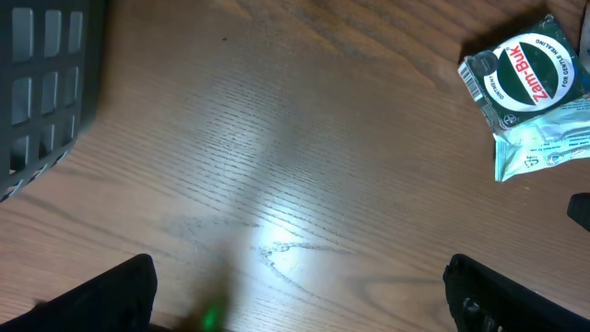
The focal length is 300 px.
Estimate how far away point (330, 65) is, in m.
0.25
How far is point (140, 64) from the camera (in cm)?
25.1
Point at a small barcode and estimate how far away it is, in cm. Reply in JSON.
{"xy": [464, 70], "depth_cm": 23.2}
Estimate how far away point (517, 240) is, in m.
0.31
